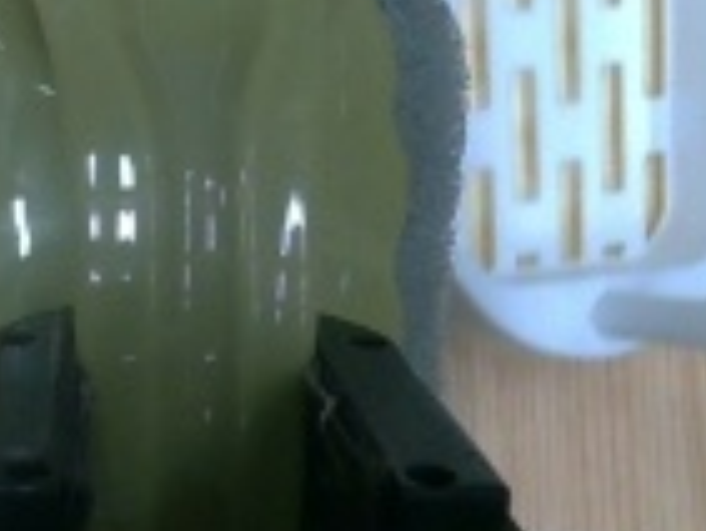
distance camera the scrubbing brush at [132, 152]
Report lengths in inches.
4 inches
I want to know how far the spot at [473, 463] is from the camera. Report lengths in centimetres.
8 centimetres
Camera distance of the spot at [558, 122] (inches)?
8 inches
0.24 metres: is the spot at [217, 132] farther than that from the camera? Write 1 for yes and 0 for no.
0
